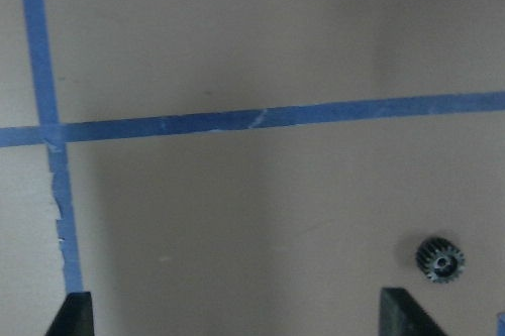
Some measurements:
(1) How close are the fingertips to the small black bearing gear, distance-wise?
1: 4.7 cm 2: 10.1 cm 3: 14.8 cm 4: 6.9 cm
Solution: 3: 14.8 cm
